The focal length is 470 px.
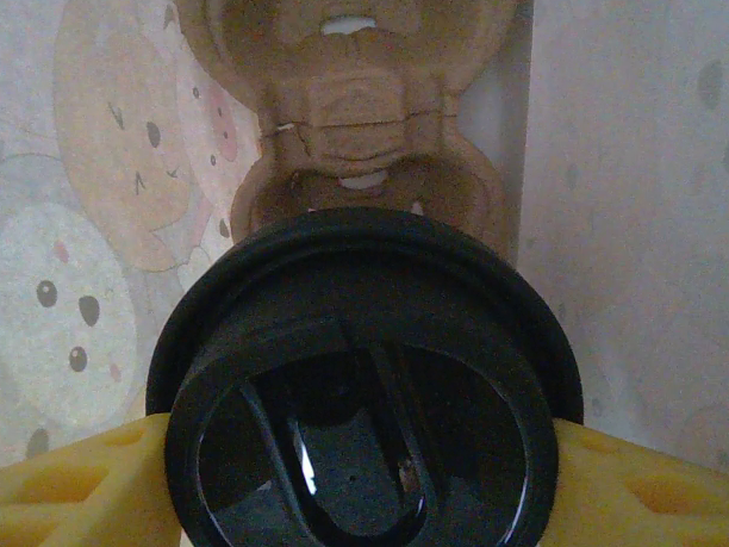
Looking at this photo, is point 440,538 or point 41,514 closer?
point 41,514

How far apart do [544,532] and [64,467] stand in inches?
3.24

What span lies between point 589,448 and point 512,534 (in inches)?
0.82

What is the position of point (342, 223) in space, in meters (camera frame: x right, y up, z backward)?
(-0.004, 0.009, -0.084)

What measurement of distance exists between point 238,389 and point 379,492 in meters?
0.03

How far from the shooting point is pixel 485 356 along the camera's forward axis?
71 millimetres

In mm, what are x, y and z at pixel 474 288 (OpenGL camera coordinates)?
(20, -3, -86)

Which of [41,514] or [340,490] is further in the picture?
[340,490]

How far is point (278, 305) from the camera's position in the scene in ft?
0.25

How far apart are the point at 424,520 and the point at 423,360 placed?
30 millimetres

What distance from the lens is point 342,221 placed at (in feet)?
0.28

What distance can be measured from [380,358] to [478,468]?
0.03 m

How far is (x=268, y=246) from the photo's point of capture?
8.4 cm

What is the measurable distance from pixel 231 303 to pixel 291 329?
0.02 m

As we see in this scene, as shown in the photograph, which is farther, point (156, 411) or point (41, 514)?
point (156, 411)

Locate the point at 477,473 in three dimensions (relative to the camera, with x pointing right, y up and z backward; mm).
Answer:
(19, -34, -80)

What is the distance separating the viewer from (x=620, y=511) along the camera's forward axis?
0.206ft

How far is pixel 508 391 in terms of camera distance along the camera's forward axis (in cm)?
7.3

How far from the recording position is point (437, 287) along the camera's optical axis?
0.08 m

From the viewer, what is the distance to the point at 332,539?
83 millimetres

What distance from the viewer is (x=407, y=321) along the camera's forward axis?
0.07m
